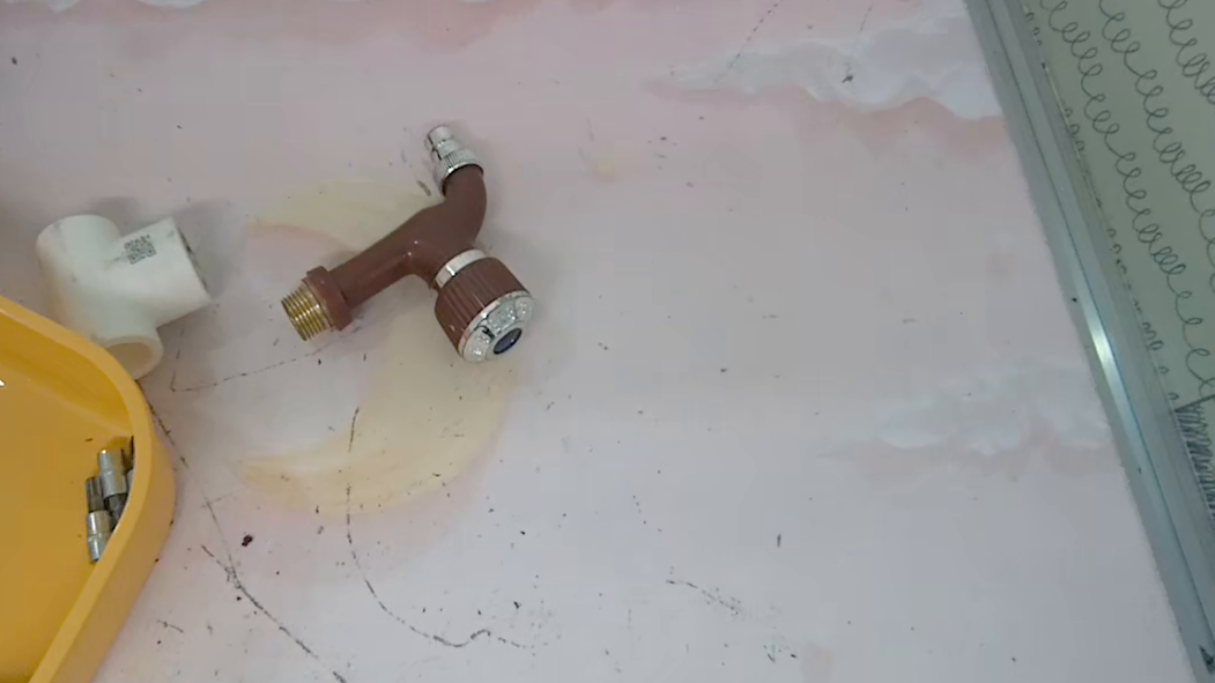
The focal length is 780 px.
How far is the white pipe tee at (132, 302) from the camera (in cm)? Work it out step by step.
True span: about 6.4 cm
Edges: (91, 214), (160, 361)
Span in pixels = sqrt((160 - 91)^2 + (361 - 214)^2) = 162 px
Depth = focal length * true span / span in pixels = 780 * 6.4 / 162 = 30.8 cm
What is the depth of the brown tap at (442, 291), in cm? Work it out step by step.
True span: about 7.3 cm
Edges: (381, 238), (509, 348)
Span in pixels = sqrt((509 - 381)^2 + (348 - 238)^2) = 169 px
Depth = focal length * true span / span in pixels = 780 * 7.3 / 169 = 33.7 cm
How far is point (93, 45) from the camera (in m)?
0.388
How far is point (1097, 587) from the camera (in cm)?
33.4
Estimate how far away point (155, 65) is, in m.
0.387
